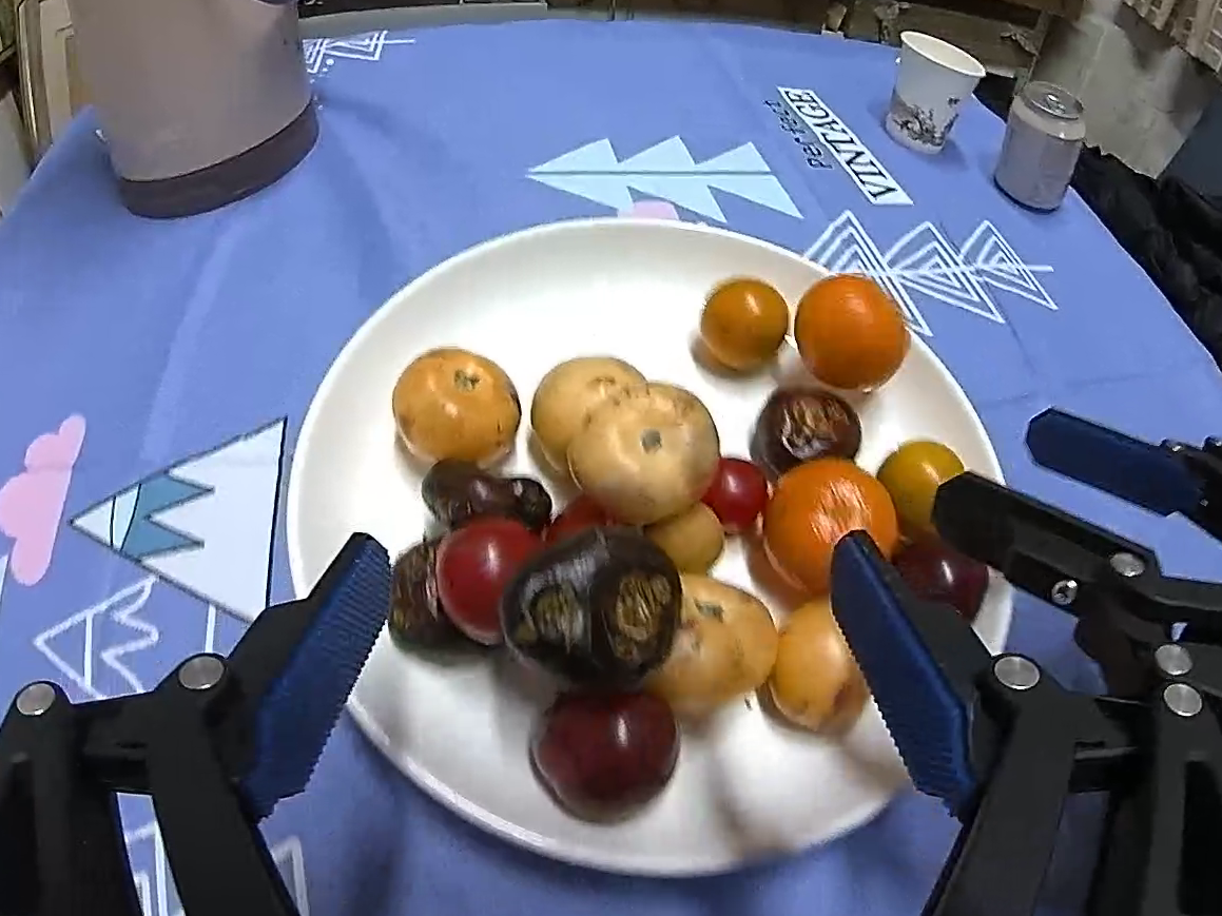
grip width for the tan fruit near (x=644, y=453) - 41 mm
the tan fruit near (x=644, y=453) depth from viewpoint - 183 mm
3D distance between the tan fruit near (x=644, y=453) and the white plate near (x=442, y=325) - 116 mm
